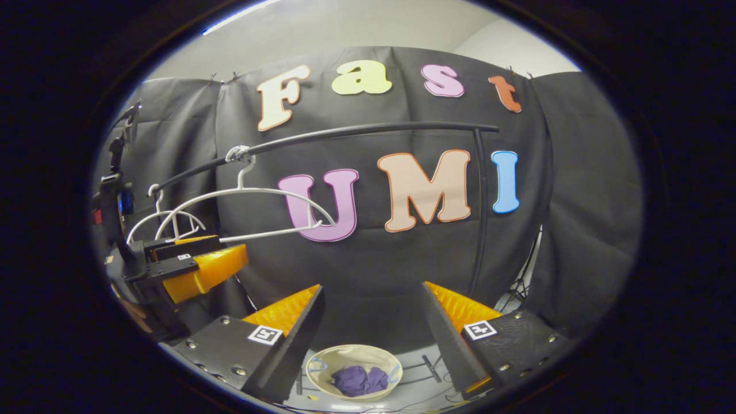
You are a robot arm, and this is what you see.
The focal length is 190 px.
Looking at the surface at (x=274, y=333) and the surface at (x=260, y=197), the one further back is the surface at (x=260, y=197).
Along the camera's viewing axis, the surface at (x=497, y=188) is 62.1 centimetres out.
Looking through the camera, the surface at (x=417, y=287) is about 69.5 centimetres away.
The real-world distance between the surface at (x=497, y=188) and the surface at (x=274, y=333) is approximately 82.0 centimetres.
